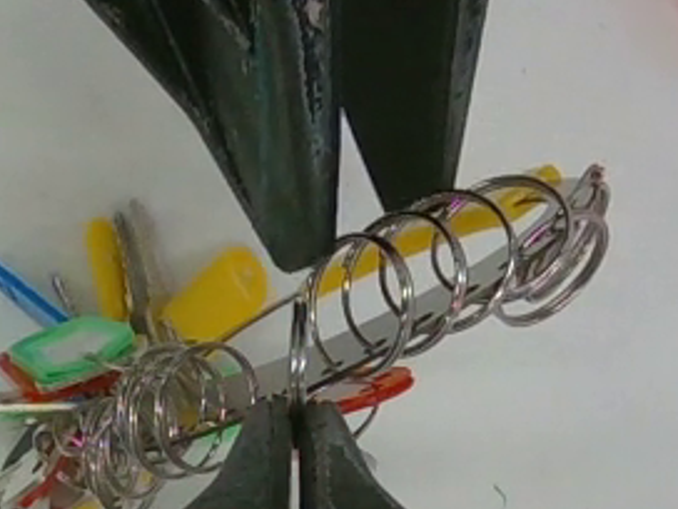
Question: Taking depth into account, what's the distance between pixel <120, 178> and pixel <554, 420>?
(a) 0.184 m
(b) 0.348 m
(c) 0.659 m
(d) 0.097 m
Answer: a

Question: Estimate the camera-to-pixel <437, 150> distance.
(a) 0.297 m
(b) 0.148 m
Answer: b

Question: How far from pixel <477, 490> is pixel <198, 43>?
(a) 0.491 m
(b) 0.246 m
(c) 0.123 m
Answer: b

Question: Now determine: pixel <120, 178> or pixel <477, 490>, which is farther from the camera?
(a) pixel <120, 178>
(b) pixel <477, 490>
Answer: b

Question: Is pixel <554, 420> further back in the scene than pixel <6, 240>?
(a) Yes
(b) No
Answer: a

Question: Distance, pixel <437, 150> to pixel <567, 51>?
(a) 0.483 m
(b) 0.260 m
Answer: b

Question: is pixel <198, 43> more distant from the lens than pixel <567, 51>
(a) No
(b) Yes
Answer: a

